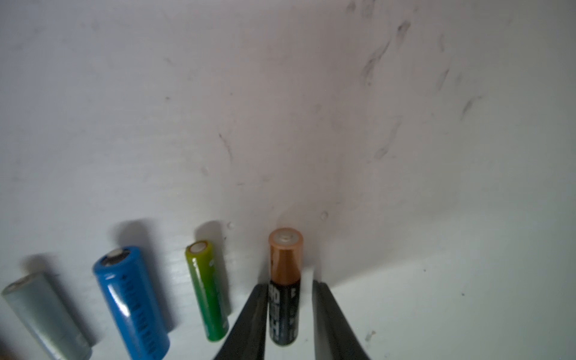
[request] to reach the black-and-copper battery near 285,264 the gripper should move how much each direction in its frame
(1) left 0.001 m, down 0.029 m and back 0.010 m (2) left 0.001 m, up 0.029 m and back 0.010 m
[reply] 2
